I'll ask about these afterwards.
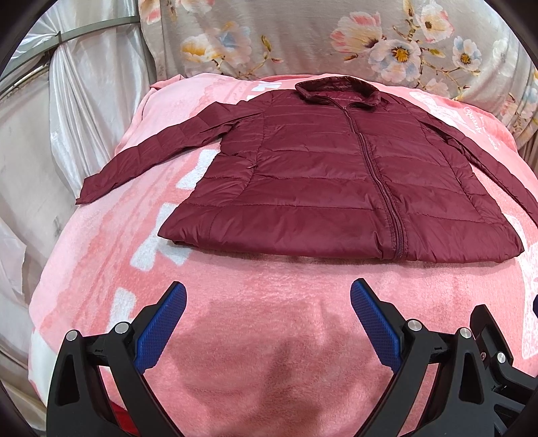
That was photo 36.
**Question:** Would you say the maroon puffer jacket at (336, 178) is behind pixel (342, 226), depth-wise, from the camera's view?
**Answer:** yes

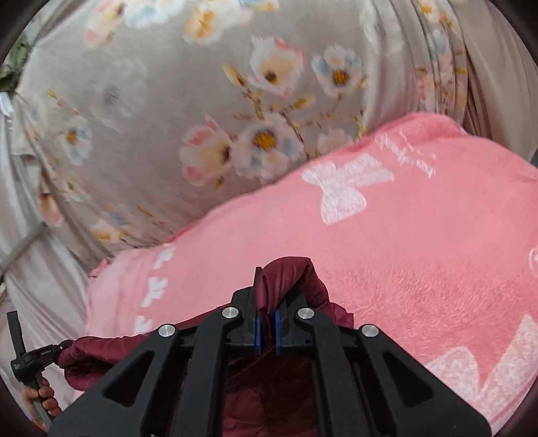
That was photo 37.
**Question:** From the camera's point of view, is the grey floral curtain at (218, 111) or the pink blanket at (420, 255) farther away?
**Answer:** the grey floral curtain

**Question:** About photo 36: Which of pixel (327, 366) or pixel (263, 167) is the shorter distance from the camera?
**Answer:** pixel (327, 366)

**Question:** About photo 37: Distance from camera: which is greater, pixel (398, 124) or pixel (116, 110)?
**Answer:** pixel (398, 124)

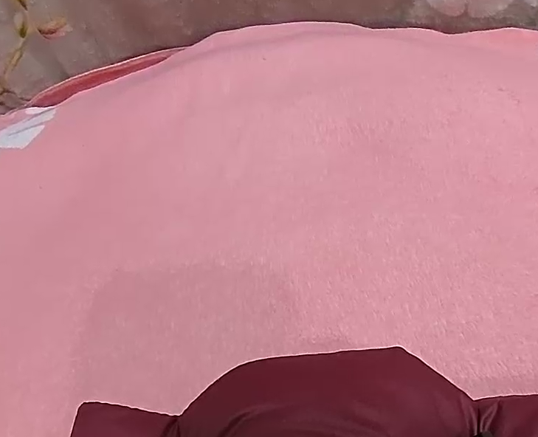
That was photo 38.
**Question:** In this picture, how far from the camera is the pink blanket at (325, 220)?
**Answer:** 22.5cm

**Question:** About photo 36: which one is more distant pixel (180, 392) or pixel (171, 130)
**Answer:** pixel (171, 130)

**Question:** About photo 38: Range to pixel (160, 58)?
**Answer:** 46.2cm

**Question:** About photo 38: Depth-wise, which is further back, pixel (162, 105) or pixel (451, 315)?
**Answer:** pixel (162, 105)

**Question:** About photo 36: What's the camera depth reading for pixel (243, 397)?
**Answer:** 12.8cm

